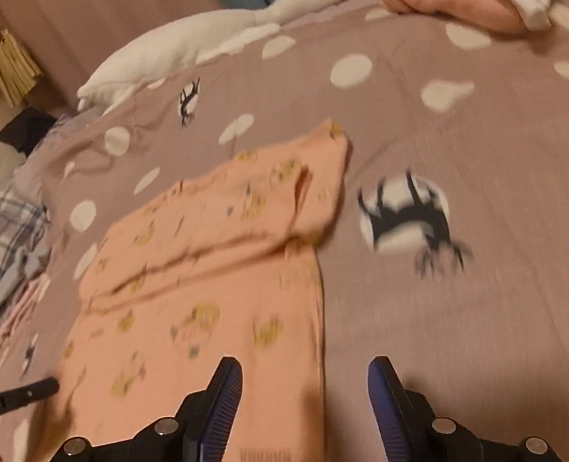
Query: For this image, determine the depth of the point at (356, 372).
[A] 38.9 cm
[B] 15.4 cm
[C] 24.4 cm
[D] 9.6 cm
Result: [B]
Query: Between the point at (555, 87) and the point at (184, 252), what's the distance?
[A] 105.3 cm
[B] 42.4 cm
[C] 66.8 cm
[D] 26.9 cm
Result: [B]
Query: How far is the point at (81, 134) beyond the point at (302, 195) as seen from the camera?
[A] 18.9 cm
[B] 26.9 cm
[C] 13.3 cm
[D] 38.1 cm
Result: [D]
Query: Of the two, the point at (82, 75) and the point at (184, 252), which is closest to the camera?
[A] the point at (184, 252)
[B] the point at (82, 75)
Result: [A]
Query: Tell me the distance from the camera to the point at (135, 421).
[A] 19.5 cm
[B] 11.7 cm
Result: [A]
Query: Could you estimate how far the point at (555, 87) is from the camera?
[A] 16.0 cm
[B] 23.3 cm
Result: [B]
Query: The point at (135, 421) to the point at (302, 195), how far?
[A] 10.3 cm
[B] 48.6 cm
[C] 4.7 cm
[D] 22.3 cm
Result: [D]
